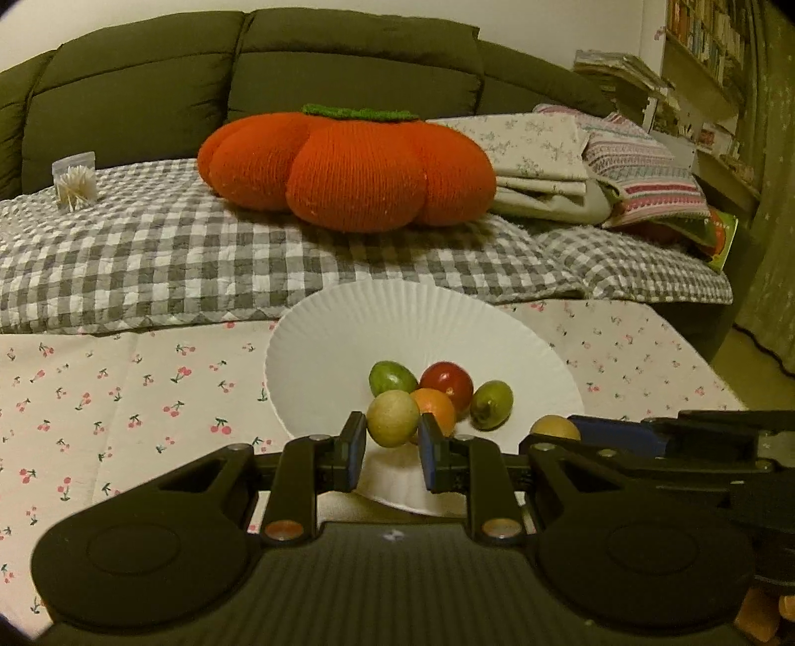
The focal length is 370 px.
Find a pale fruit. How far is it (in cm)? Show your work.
Location: (393, 413)
Endpoints: (372, 438), (412, 398)
Apparent size = √((412 - 372)² + (438 - 398)²) = 57 px
True size ≈ 2.4 cm
Depth = focal length · true size / apparent size = 370 · 2.4 / 57 = 15.6 cm
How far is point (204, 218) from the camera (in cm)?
32.0
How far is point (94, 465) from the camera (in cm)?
16.5
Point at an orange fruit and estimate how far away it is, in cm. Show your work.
Location: (435, 402)
Endpoints: (418, 389), (455, 424)
Apparent size = √((455 - 418)² + (424 - 389)²) = 51 px
True size ≈ 3.0 cm
Depth = focal length · true size / apparent size = 370 · 3.0 / 51 = 21.8 cm
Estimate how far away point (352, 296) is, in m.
0.285
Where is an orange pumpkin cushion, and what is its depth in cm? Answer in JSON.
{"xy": [357, 176], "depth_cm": 29.2}
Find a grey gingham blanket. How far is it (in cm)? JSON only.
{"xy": [161, 252], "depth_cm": 27.9}
